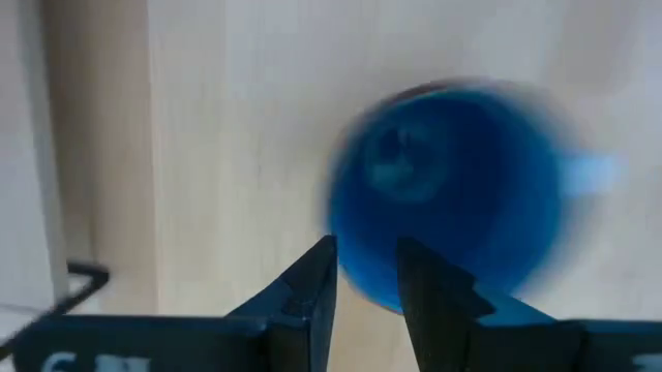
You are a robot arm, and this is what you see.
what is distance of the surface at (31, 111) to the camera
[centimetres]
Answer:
17.5 cm.
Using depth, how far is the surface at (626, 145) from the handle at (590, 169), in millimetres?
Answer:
23 mm.
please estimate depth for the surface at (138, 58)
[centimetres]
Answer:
20.3 cm.
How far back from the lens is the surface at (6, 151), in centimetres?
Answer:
18.0 cm.
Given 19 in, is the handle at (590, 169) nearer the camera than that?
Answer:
Yes.
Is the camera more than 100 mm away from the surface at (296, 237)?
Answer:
Yes.
